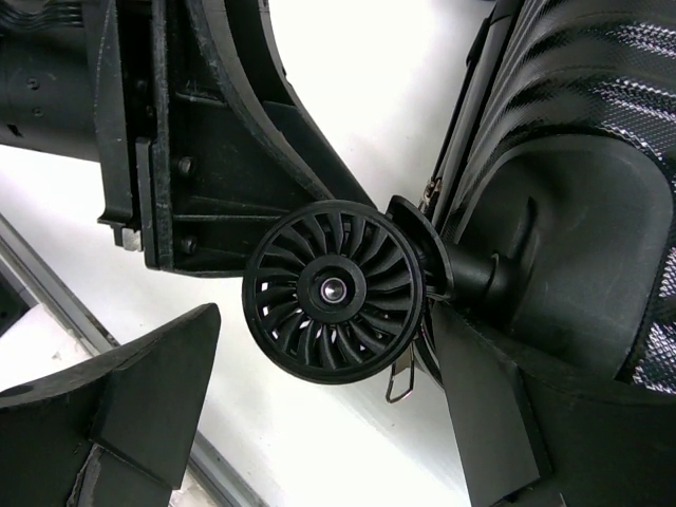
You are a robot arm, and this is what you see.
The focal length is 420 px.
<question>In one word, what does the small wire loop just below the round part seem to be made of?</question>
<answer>Metal</answer>
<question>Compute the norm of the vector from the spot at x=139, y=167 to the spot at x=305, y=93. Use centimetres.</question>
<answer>27.8</answer>
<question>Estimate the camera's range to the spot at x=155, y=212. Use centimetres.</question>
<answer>14.2</answer>
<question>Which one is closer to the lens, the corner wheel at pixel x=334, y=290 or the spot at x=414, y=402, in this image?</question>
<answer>corner wheel at pixel x=334, y=290</answer>
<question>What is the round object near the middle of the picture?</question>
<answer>A spoked black wheel</answer>
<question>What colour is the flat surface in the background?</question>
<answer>White</answer>
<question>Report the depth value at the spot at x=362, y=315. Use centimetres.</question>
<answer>12.4</answer>
